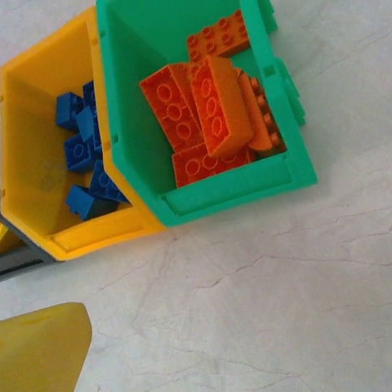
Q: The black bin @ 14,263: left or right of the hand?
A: left
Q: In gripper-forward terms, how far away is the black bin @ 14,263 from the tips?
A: about 17.8 centimetres
